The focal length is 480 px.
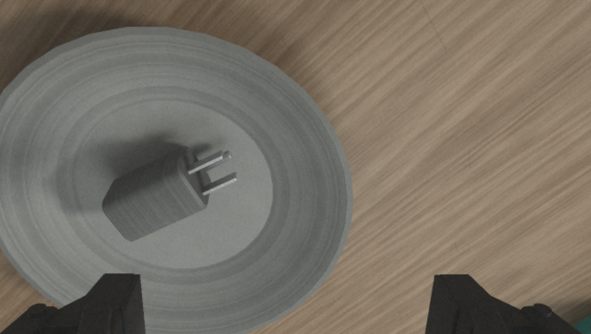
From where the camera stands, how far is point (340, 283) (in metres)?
0.289

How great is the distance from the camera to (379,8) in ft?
0.706

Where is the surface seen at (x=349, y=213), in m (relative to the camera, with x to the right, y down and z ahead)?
(0.026, 0.023, 0.237)

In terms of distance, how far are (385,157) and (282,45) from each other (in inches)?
3.08

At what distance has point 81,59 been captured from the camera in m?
0.197

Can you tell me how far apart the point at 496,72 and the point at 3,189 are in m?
0.239

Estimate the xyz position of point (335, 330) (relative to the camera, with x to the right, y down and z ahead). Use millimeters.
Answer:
(25, 104, 307)

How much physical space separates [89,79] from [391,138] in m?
0.144

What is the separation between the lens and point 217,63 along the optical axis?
0.203 m

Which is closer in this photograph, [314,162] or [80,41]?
[80,41]

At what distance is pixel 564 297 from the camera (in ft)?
0.997

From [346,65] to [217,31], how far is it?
61 millimetres

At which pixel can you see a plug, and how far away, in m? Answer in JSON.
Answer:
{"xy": [163, 192], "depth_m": 0.215}

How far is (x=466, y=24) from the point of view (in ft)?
0.726

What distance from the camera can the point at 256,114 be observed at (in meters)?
0.225

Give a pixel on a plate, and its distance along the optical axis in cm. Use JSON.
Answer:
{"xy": [138, 120], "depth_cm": 22.8}

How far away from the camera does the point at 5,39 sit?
0.211 meters

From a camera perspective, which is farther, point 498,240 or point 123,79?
point 498,240
